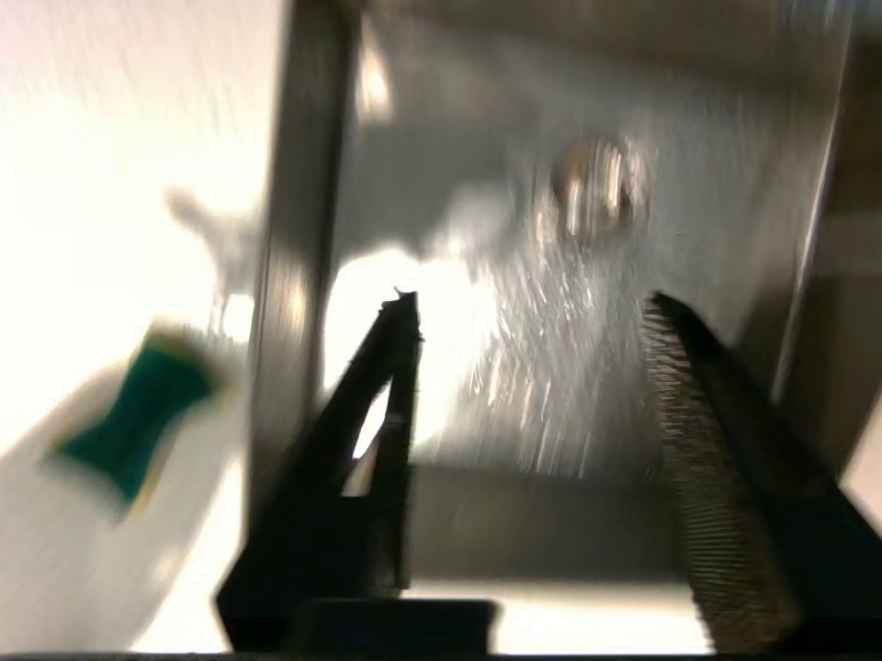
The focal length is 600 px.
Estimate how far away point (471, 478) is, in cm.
59.3
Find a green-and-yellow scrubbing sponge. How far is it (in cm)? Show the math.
Pixel: (172, 379)
Edges: (97, 472), (193, 343)
Span in the image = sqrt((193 - 97)^2 + (472 - 343)^2) = 161 px
Actual span: about 8.5 cm
Distance = focal length * actual span / span in the image = 600 * 8.5 / 161 = 31.7 cm
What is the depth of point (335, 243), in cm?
56.5
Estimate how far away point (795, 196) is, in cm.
62.4
